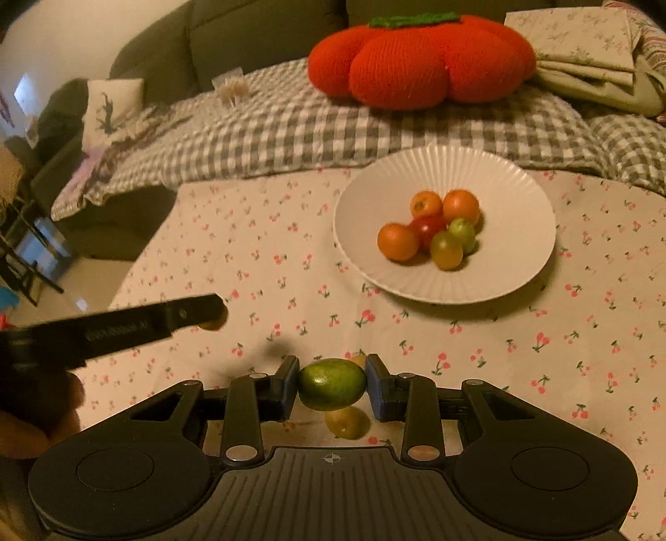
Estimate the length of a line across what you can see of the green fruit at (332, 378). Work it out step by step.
Physical size ≈ 2.1 cm
Edge pixels: (332, 358), (332, 410)
Size in pixels = 410 - 358 = 52 px
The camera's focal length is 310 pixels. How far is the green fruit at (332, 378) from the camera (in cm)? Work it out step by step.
Depth = focal length * physical size / size in pixels = 310 * 2.1 / 52 = 12.5 cm
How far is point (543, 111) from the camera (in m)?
0.319
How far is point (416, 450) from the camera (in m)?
0.058
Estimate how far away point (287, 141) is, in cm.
42.4
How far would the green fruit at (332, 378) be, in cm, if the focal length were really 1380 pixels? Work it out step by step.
Depth = focal length * physical size / size in pixels = 1380 * 2.1 / 52 = 55.7 cm
